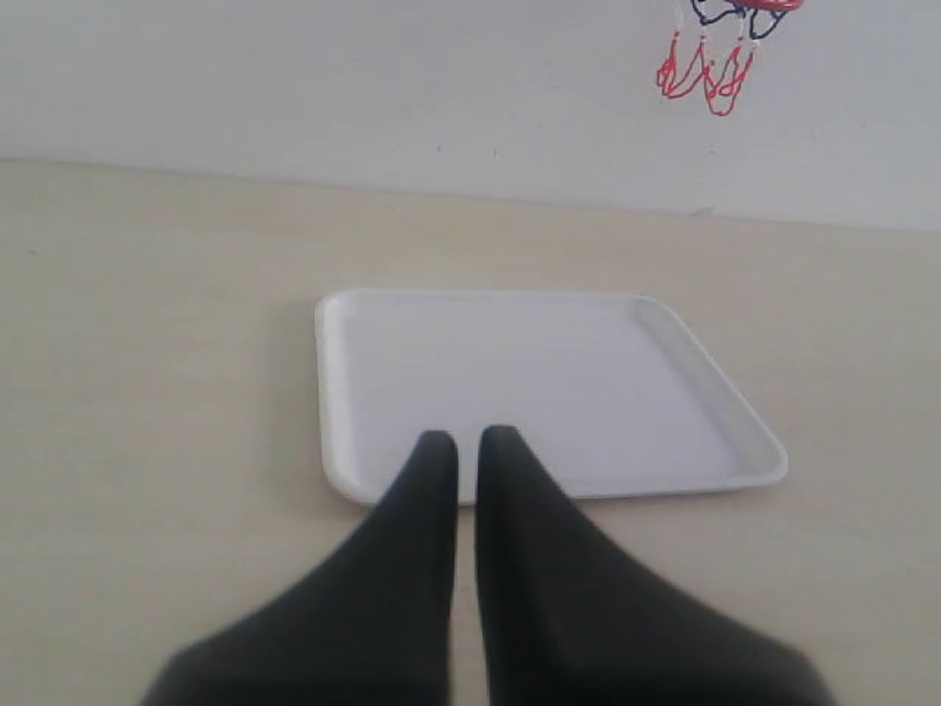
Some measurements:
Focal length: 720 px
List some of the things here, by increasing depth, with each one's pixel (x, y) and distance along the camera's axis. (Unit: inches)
- white plastic tray: [615, 394], 18.0 in
- mini basketball hoop: [722, 81], 25.8 in

